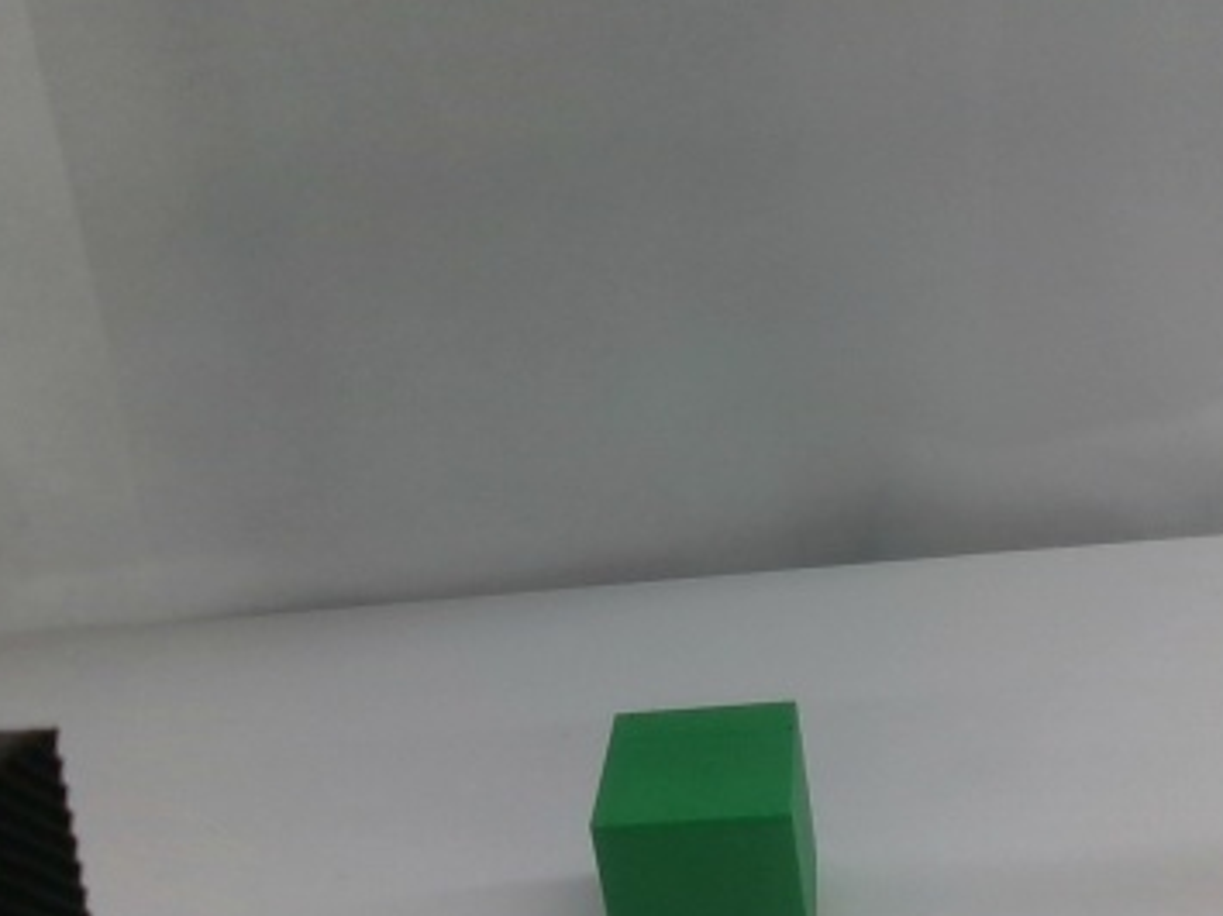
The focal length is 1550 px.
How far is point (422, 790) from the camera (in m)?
0.498
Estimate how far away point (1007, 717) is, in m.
0.488
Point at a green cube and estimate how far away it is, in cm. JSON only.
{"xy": [704, 817], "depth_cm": 37.0}
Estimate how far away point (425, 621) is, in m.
0.608
